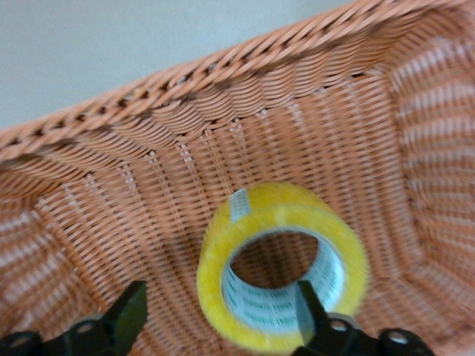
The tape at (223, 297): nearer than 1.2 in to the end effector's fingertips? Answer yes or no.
Yes

